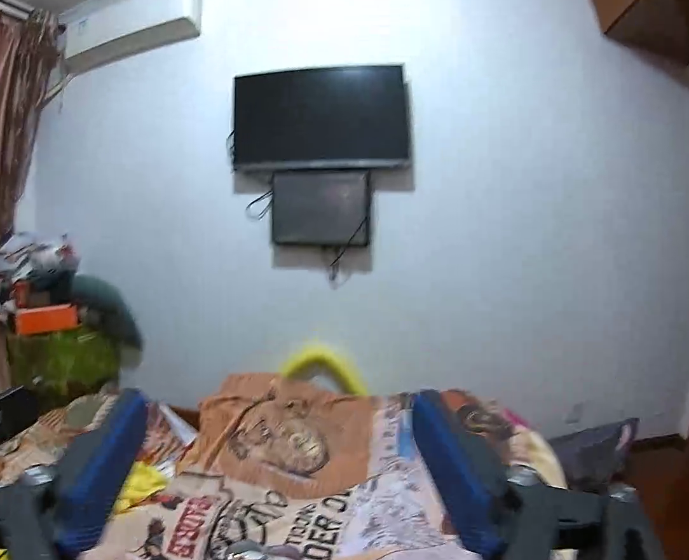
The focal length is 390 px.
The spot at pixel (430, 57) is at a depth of 148cm.
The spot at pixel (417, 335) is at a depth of 160cm.
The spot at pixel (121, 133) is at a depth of 167cm.
